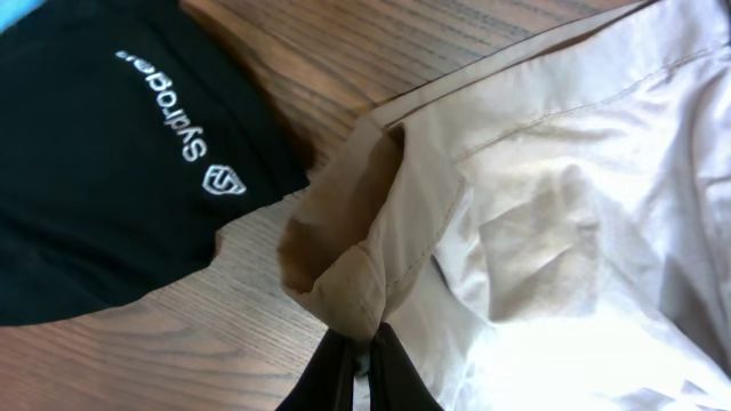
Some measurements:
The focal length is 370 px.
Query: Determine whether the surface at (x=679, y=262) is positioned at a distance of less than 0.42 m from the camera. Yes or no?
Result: yes
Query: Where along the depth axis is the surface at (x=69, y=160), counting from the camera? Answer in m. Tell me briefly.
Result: 0.165 m.
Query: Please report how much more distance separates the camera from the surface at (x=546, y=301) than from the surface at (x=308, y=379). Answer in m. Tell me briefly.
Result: 0.121 m, approximately.
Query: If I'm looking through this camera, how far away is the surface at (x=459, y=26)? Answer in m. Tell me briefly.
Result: 0.161 m, roughly.
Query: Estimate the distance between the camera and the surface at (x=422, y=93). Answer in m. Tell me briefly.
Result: It's 0.168 m away.
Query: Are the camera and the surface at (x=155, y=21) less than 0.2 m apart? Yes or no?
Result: yes
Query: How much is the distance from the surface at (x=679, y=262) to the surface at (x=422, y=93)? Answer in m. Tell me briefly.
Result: It's about 0.153 m.
